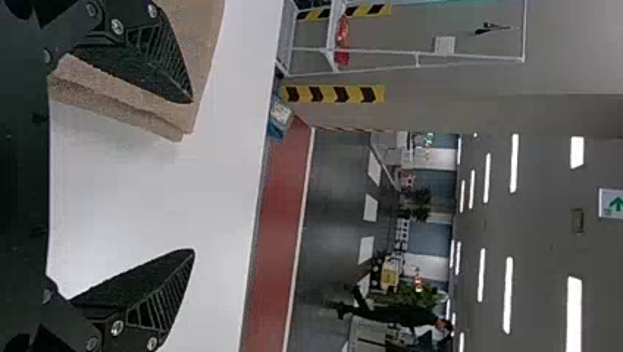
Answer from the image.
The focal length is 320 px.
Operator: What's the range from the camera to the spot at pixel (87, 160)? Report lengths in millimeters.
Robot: 286 millimeters
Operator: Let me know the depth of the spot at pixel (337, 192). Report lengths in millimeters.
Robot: 4391 millimeters
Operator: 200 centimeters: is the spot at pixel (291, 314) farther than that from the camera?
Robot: yes
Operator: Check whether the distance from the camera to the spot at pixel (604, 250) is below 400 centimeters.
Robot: yes
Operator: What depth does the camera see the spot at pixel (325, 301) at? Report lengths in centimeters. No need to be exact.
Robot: 421 centimeters
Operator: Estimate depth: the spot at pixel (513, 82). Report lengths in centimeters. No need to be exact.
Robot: 194 centimeters
